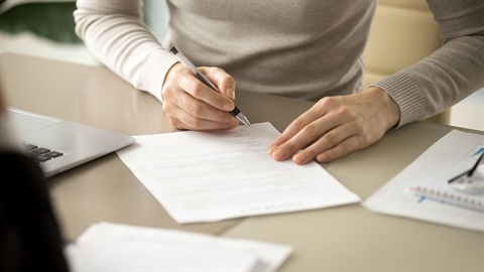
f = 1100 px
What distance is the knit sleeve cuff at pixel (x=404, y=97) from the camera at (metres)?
Its depth is about 1.471 m.

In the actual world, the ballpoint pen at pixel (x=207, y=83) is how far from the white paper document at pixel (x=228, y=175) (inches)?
I'd say 8.4 in.

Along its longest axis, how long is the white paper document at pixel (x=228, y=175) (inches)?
That's around 11.1 in.

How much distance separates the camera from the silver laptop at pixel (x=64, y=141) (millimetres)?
Its depth is about 1363 mm.

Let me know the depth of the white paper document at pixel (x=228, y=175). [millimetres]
1286 mm, roughly.

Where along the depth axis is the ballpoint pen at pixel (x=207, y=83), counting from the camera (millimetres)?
The camera is 1462 mm from the ballpoint pen at pixel (x=207, y=83).

